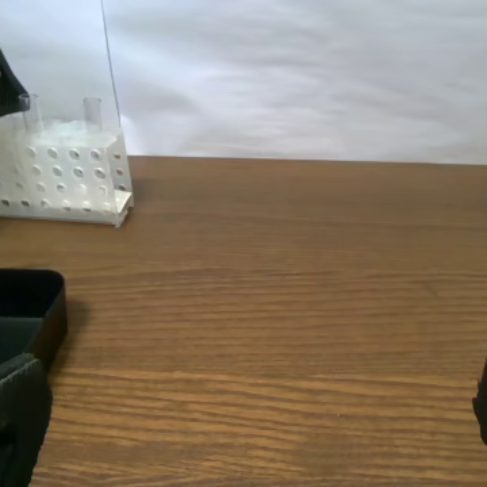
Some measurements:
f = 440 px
Along the approach direction, how far is the tray near x=35, y=305 past the fingertips?
A: 31.0 cm
B: 20.2 cm
-> B
how much to nudge the hand left or right for the tray near x=35, y=305
A: right: 17.8 cm
B: left: 17.8 cm
-> B
